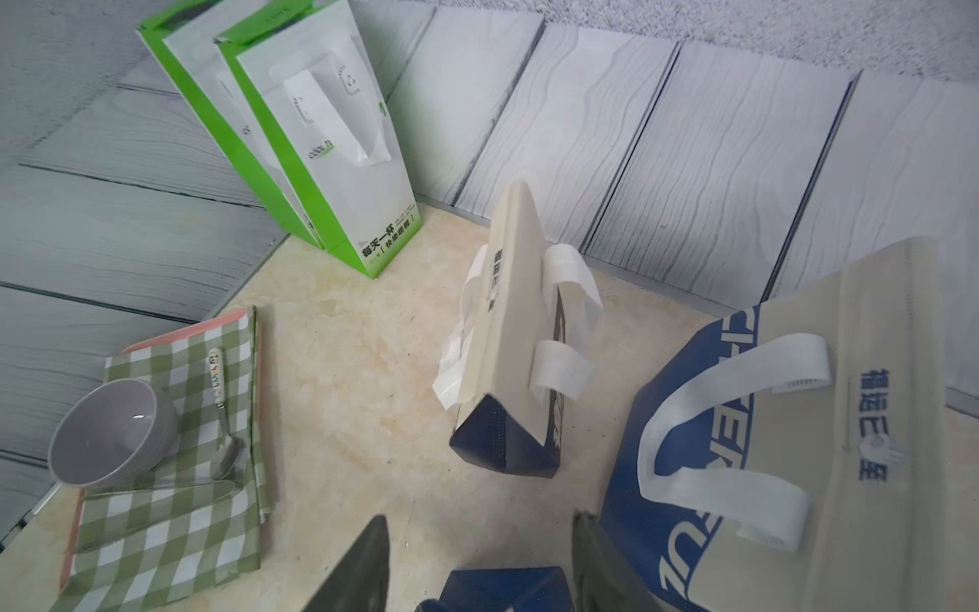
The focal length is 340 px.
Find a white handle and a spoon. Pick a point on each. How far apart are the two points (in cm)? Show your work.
White handle: at (787, 364), depth ≈ 19.9 cm
Spoon: at (222, 462), depth ≈ 39.5 cm
Offset across the image ≈ 49.3 cm
Depth offset = 39.5 - 19.9 = 19.6 cm
Straight-line distance = √(offset across the image² + depth offset²) = √(49.3² + 19.6²) = 53.1 cm
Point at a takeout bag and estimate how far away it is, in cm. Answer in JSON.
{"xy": [514, 362], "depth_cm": 17.1}
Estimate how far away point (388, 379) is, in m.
0.437
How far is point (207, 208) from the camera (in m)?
0.492
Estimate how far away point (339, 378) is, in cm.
44.5
